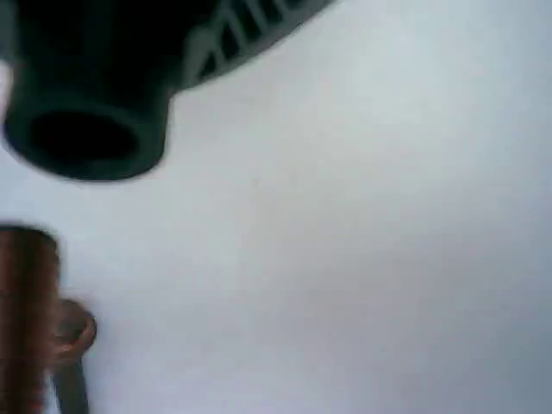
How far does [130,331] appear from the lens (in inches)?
7.73

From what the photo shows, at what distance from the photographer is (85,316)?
0.645 feet

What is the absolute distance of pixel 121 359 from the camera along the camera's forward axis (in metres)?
0.187

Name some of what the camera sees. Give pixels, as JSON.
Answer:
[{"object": "black sleeve", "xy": [87, 129]}]

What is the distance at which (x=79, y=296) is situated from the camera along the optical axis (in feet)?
0.667

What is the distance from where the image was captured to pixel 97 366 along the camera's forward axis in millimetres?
184
